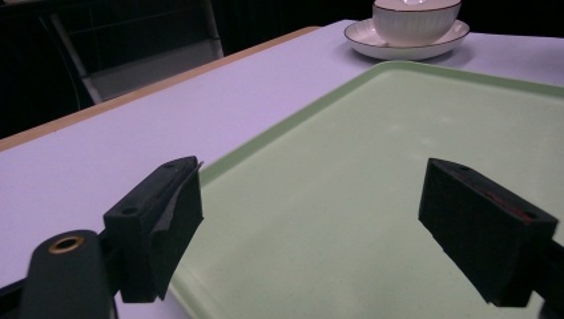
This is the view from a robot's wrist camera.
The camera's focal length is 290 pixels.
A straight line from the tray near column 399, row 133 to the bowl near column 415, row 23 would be twenty-one centimetres long.
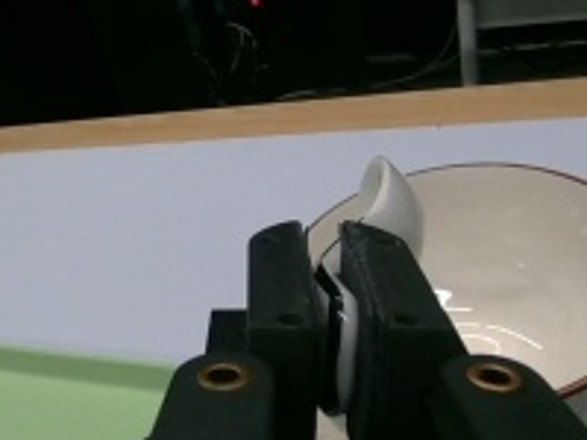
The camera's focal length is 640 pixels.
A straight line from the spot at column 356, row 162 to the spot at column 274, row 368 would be thirty centimetres long.
